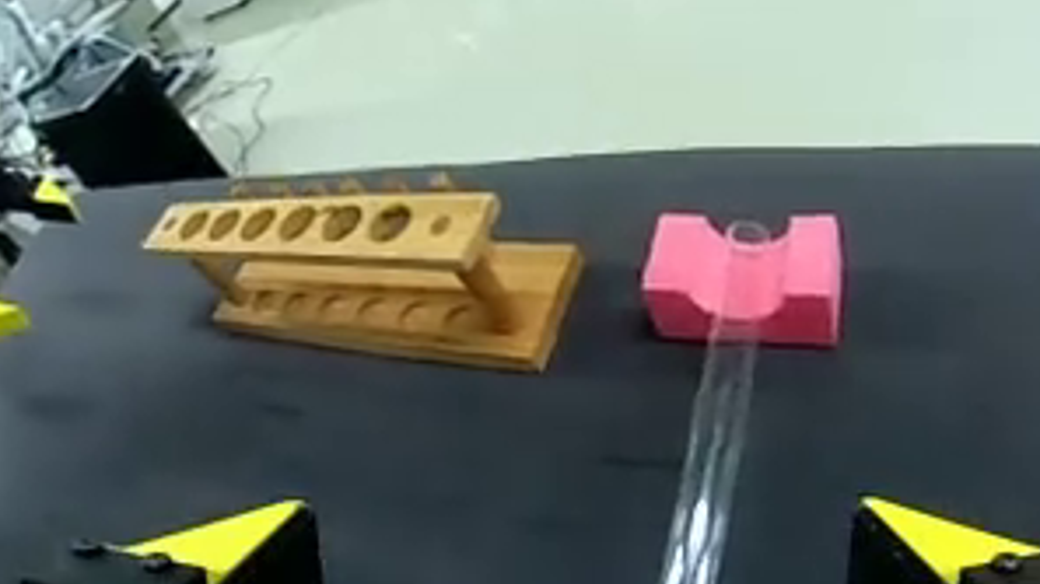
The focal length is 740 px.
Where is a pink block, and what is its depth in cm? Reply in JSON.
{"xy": [782, 288], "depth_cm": 29.4}
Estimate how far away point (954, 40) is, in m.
1.64
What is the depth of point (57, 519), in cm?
37.0
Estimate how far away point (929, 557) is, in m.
0.08
